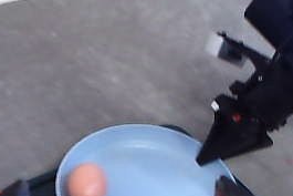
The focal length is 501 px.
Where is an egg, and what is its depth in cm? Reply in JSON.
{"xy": [85, 185], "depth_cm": 53.4}
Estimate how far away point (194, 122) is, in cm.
69.9
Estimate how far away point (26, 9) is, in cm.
88.9
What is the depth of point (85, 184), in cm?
53.4
